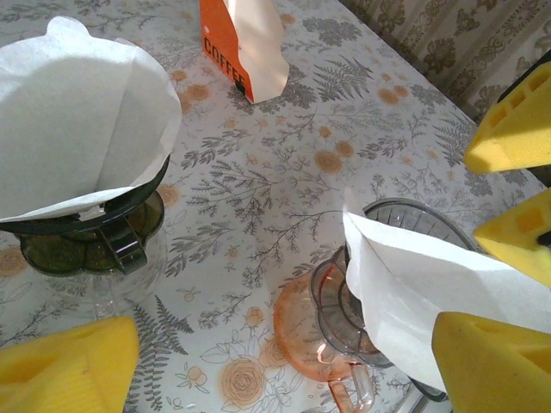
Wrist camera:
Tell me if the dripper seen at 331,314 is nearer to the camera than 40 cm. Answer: Yep.
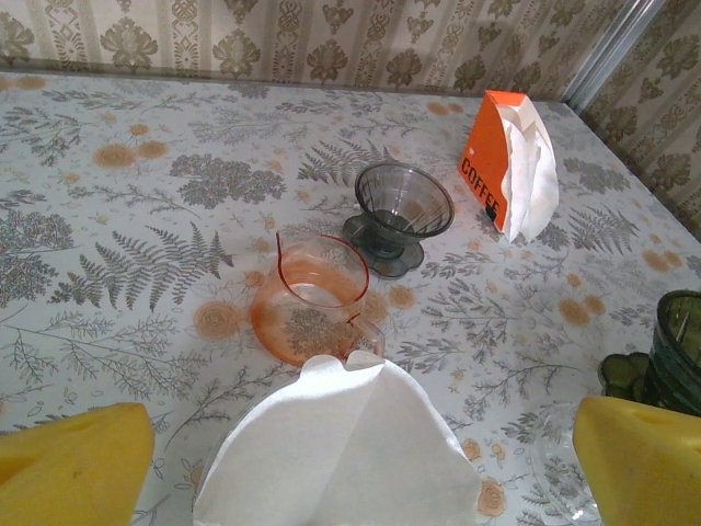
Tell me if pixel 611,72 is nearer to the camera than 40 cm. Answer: Nope.
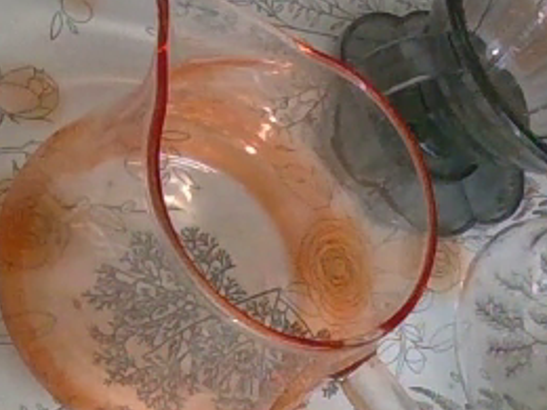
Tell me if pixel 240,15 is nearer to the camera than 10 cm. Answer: Nope.
